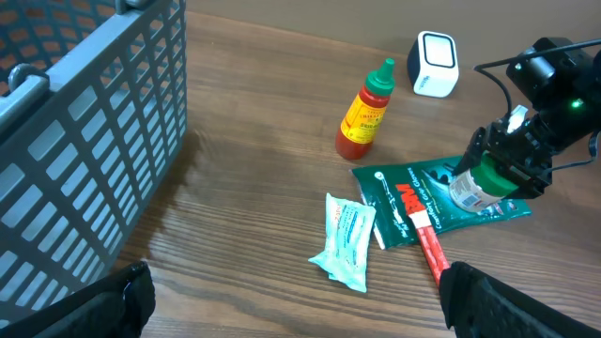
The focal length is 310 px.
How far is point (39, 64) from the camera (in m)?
0.449
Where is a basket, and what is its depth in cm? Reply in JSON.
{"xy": [92, 53], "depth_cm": 18.7}
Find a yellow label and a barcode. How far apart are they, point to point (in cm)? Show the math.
Yellow label: at (362, 121), depth ≈ 46.2 cm
Barcode: at (468, 202), depth ≈ 48.0 cm
Gap across the image ≈ 21.3 cm
Depth gap = 48.0 - 46.2 = 1.8 cm
Straight-line distance = sqrt(gap across the image^2 + depth gap^2) = sqrt(21.3^2 + 1.8^2) = 21.4 cm
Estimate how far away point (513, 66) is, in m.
0.404
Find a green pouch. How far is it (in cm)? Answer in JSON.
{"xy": [426, 175], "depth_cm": 52.2}
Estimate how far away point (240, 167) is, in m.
0.481
